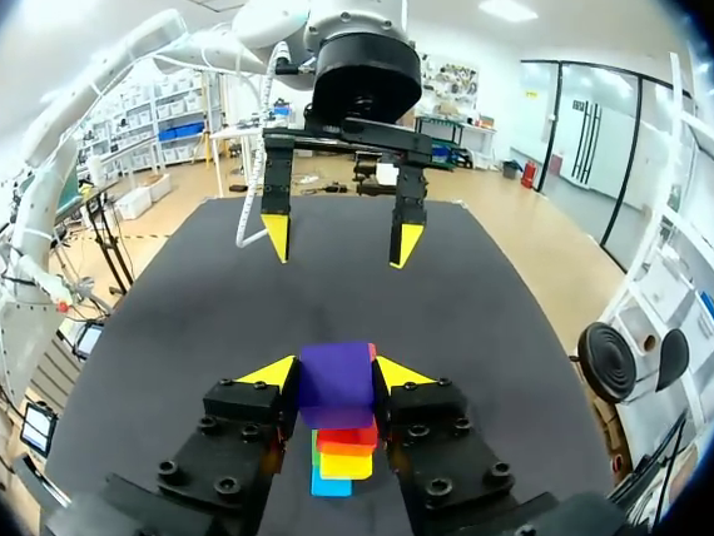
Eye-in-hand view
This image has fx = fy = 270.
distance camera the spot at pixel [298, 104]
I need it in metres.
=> 3.36
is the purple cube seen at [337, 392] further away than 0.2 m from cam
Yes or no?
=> No.
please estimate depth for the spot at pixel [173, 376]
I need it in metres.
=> 0.23
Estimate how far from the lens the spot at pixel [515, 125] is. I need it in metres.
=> 3.68
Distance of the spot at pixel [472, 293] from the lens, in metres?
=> 0.38
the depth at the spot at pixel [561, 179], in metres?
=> 3.05
